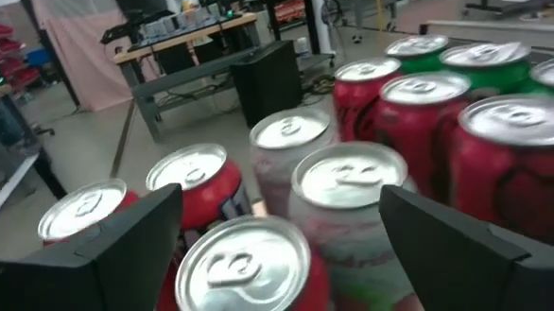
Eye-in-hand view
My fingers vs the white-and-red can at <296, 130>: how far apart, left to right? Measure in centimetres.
right: 1.8cm
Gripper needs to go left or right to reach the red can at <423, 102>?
right
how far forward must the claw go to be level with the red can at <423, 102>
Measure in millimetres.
95mm
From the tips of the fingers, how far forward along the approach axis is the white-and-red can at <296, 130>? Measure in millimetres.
101mm
